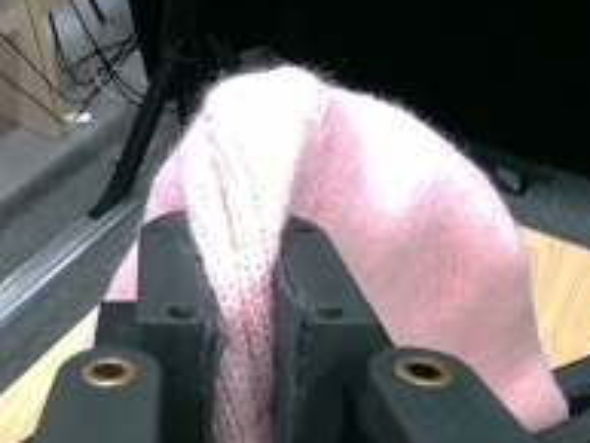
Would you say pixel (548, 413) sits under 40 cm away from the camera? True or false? true
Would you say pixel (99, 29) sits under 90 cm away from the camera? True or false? false
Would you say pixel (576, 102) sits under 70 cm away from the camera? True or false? false
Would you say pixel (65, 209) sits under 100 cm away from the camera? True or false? false
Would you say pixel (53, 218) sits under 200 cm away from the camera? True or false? true
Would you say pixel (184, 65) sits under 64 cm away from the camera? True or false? false
